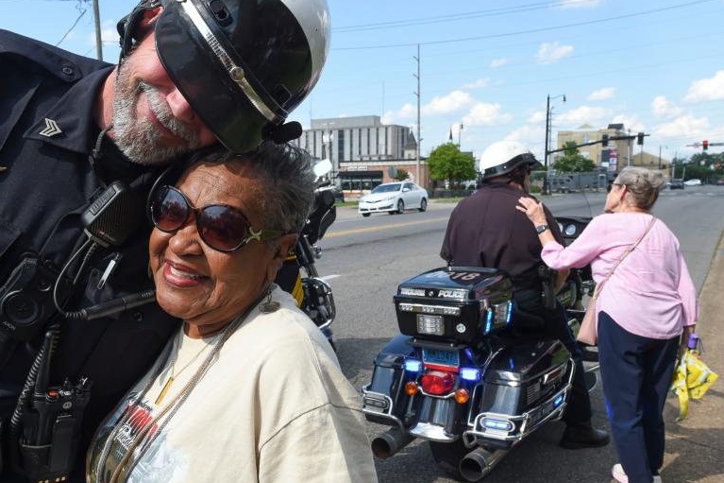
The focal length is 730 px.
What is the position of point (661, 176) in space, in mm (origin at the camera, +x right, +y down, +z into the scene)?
(1611, -348, 4073)

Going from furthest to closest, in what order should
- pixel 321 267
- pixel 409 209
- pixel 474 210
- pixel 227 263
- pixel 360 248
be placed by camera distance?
pixel 409 209 > pixel 360 248 > pixel 321 267 > pixel 474 210 > pixel 227 263

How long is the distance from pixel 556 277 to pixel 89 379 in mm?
3552

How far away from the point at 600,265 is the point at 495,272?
59 centimetres

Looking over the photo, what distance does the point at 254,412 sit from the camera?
4.08 feet

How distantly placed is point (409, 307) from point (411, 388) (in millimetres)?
454

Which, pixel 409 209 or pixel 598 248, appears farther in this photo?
pixel 409 209

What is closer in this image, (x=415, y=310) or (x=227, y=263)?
(x=227, y=263)

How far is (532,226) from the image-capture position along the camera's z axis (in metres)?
4.51

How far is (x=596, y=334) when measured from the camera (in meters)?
4.06

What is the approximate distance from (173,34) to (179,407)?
729mm

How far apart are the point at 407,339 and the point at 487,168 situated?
1.26m

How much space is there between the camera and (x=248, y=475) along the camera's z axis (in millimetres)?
1239

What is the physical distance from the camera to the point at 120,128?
147cm

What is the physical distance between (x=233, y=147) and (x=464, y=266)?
3308 mm

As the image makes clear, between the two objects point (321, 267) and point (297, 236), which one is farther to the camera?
point (321, 267)

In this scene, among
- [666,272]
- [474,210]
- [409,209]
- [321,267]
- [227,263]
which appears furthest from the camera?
[409,209]

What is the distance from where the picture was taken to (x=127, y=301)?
4.84 ft

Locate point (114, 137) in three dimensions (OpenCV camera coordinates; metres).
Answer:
(-0.51, -0.22, 1.49)

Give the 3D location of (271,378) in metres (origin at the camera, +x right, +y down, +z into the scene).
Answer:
(-0.16, 0.24, 1.24)

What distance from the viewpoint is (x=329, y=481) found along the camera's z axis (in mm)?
1208

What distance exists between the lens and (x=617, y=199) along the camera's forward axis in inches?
160

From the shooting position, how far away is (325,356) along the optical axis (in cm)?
132
